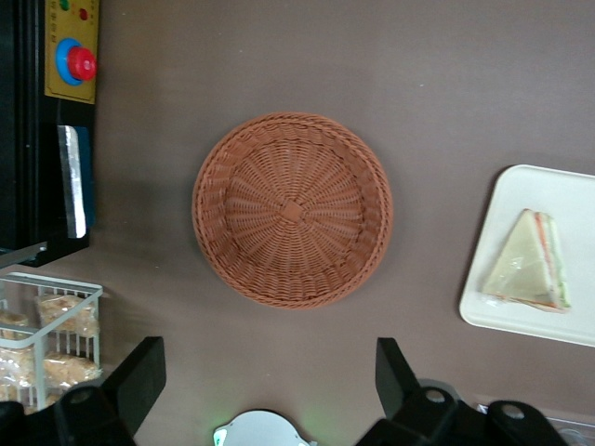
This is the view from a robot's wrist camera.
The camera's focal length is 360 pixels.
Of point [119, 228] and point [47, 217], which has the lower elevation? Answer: point [119, 228]
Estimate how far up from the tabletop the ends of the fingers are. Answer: 42.2 centimetres
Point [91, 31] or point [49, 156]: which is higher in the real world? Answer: point [49, 156]
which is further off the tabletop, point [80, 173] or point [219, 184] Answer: point [80, 173]
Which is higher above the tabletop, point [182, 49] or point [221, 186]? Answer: point [221, 186]
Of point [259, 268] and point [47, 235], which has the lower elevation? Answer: point [259, 268]
